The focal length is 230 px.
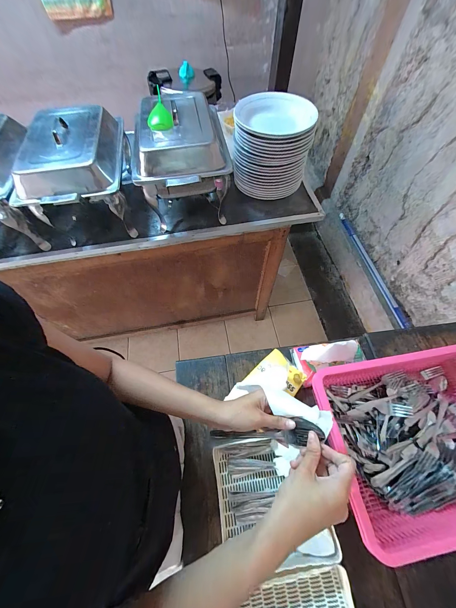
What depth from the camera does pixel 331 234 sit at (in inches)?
65.33

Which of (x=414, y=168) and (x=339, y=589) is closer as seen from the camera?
(x=339, y=589)

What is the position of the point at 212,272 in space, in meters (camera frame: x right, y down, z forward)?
(-0.066, -0.133, 0.965)

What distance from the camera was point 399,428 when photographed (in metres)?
0.51

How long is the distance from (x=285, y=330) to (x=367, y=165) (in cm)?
108.2

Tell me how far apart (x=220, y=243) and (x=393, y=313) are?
1.06 meters

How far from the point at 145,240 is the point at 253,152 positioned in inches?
16.46

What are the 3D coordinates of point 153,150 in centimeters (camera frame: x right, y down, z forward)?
(-17.8, -36.8, 55.0)

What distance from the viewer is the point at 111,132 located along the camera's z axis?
0.67 metres

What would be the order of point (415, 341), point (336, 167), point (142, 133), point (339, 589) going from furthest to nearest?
point (336, 167), point (415, 341), point (142, 133), point (339, 589)

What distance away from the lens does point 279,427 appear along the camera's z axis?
318 millimetres

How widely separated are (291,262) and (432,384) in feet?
3.91

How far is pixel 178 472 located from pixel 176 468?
1.3 centimetres

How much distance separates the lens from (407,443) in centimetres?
48.3

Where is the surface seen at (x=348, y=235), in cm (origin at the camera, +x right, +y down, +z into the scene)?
(81.5, -46.0, 155.2)

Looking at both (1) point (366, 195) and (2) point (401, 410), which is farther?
(1) point (366, 195)

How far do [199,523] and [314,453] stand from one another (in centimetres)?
36.6

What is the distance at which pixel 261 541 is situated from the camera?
232 millimetres

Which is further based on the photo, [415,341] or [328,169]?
[328,169]

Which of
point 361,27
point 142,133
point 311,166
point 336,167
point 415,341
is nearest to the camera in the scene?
point 142,133

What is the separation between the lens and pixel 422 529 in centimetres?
41.1

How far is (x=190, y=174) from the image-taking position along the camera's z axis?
557 mm

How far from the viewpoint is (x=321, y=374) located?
20.15 inches
